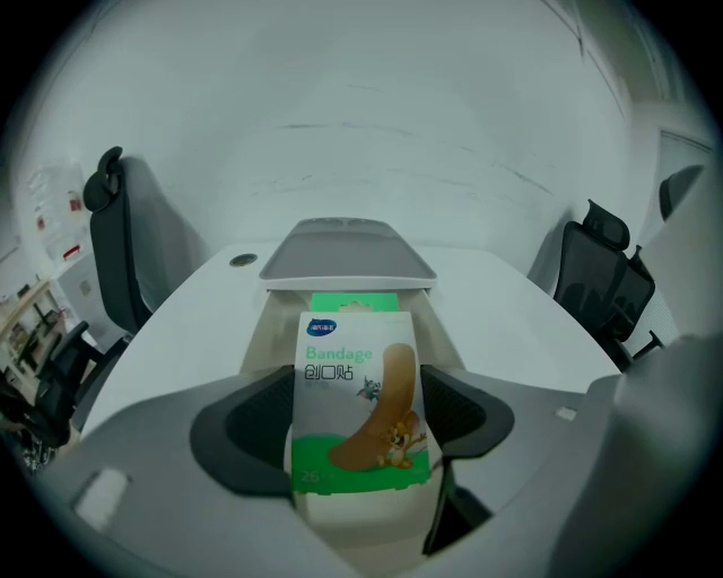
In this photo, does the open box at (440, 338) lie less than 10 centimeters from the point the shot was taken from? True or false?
false
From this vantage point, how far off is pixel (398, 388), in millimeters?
about 81 millimeters
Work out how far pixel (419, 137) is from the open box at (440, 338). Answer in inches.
about 19.6 inches
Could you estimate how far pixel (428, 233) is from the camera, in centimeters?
about 51.8 centimeters
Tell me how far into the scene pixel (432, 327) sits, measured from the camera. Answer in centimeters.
about 15.7 centimeters
